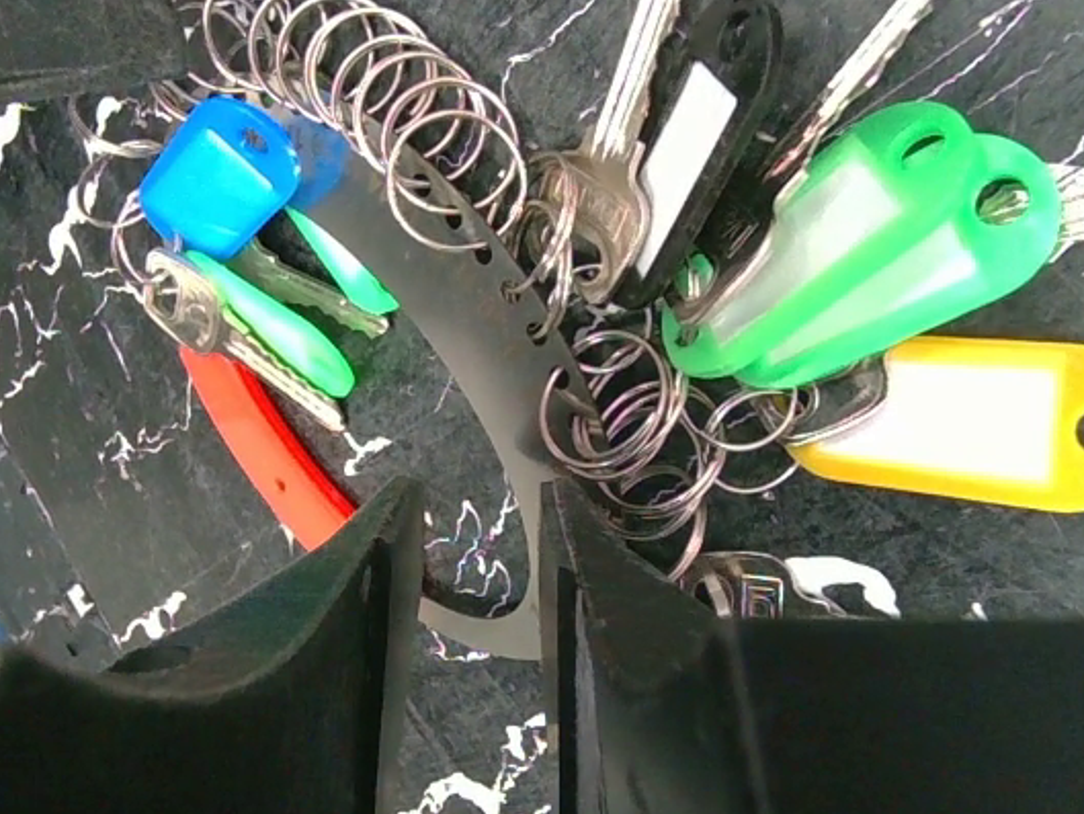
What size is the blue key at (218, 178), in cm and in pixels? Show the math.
Actual size ≈ 2.4 cm
Endpoints: (169, 141), (272, 219)
Apparent size = √((272 - 169)² + (219 - 141)²) = 129 px
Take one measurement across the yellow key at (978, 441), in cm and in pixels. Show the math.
Actual size ≈ 2.1 cm
Endpoints: (971, 498), (993, 341)
Apparent size = √((993 - 971)² + (498 - 341)²) = 159 px
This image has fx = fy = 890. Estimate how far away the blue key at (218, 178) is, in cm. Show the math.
Distance from the camera = focal length · actual size / apparent size = 890 · 2.4 / 129 = 16.6 cm
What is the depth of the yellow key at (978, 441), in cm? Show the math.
Distance from the camera = focal length · actual size / apparent size = 890 · 2.1 / 159 = 11.8 cm
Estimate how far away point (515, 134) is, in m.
0.15
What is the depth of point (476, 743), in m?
0.19
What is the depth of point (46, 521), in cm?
27.2
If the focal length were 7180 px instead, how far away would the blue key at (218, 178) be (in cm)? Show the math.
Distance from the camera = focal length · actual size / apparent size = 7180 · 2.4 / 129 = 133.6 cm
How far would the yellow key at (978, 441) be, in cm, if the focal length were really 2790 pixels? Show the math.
Distance from the camera = focal length · actual size / apparent size = 2790 · 2.1 / 159 = 36.8 cm
